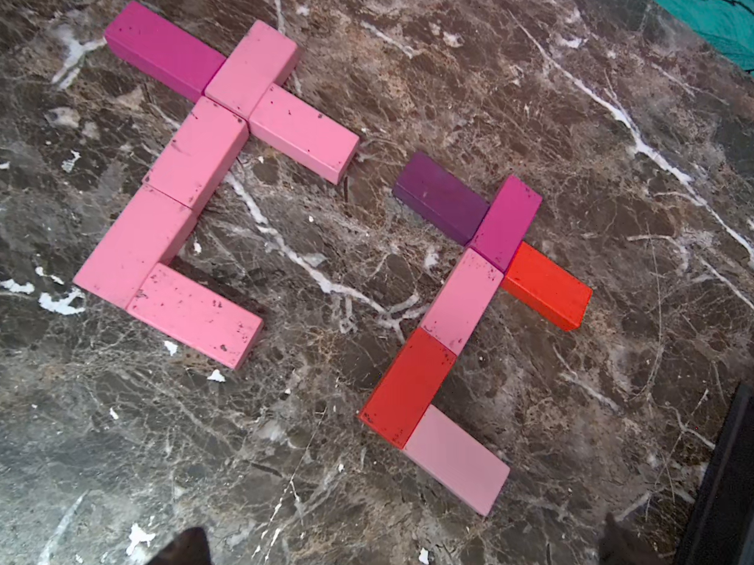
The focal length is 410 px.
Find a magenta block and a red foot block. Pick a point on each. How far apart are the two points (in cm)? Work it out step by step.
Magenta block: pixel (148, 42), depth ≈ 23.8 cm
Red foot block: pixel (396, 405), depth ≈ 23.4 cm
Gap in the image plane ≈ 24.3 cm
Depth gap = 23.8 − 23.4 = 0.4 cm
Distance = √(gap in the image plane² + depth gap²) = √(24.3² + 0.4²) = 24.3 cm
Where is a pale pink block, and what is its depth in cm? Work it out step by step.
Pixel: (457, 461)
Opposite edges: (416, 427), (498, 494)
Size in pixels = √((498 − 416)² + (494 − 427)²) = 106 px
Physical size ≈ 6.0 cm
Distance from the camera = focal length × physical size / size in pixels = 410 × 6.0 / 106 = 23.2 cm
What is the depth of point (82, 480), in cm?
20.2
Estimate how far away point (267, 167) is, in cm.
25.7
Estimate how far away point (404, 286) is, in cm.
26.4
